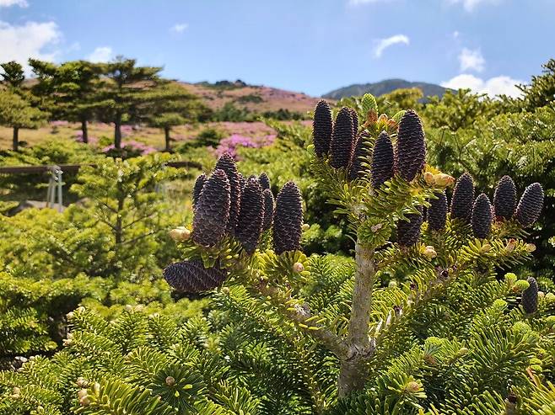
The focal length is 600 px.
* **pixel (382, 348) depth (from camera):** 18.5 inches
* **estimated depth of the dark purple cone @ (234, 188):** 15.3 inches
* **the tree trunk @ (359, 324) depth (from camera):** 17.8 inches
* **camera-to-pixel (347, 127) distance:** 17.3 inches
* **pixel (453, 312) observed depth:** 21.1 inches
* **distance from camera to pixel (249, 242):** 15.6 inches
